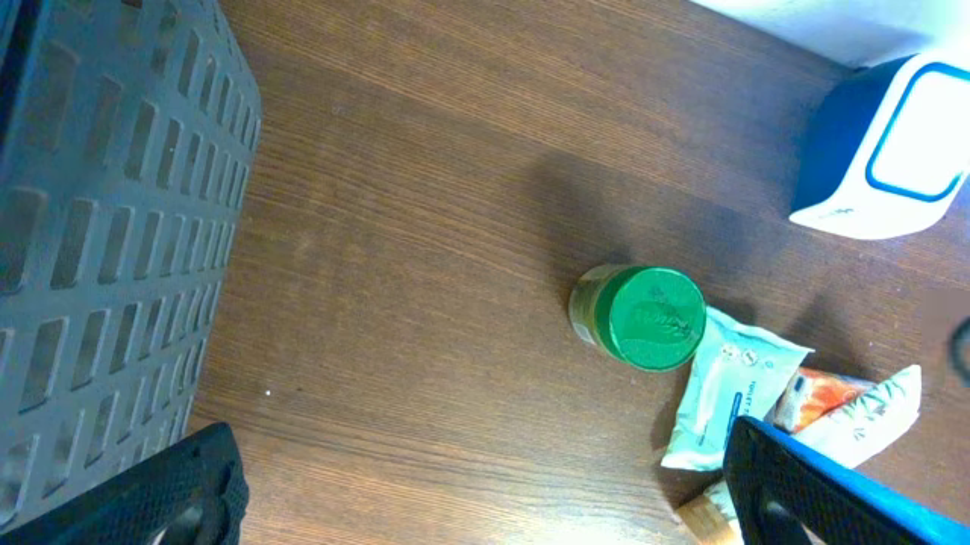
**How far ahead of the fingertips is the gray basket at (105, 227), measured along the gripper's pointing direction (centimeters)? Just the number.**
8.1

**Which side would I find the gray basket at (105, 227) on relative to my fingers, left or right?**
left

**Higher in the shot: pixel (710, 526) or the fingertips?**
the fingertips

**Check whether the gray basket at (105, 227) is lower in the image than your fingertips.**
no

